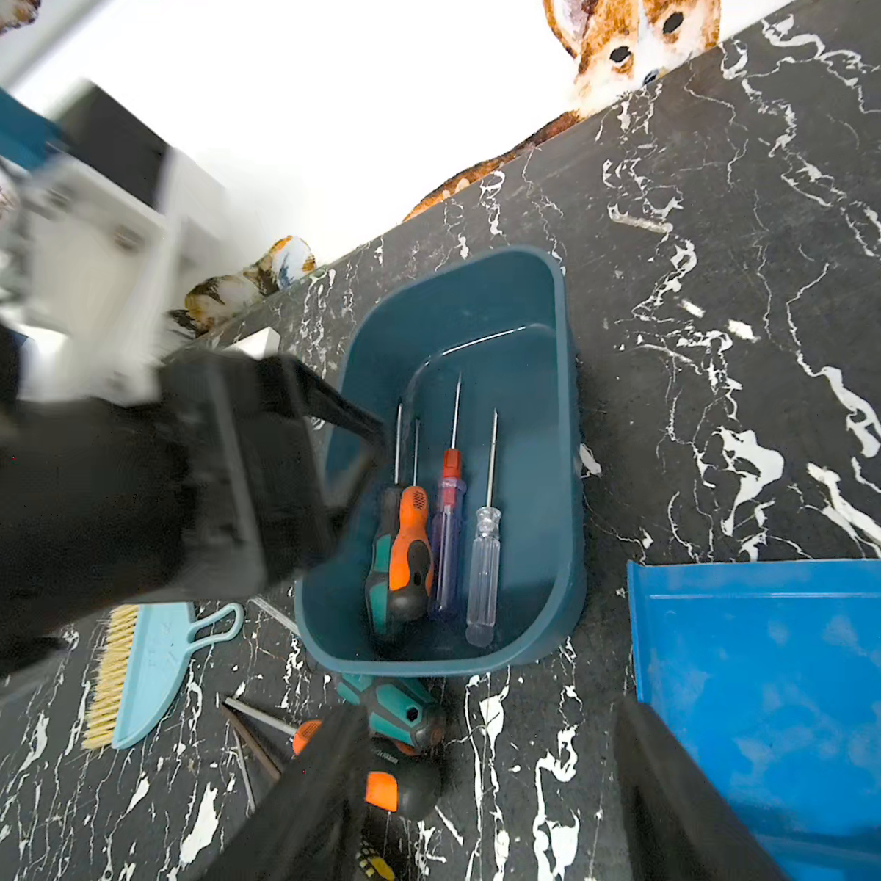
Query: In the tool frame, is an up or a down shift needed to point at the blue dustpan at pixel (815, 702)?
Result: Down
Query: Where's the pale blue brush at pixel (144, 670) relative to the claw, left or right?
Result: Left
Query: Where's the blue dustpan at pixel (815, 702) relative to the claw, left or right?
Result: Right
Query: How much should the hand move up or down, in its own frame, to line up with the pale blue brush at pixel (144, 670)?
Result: 24.7 cm down
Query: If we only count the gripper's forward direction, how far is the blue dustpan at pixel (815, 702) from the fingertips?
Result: 8.0 cm
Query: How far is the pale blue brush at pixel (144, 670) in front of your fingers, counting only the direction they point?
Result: 22.2 cm
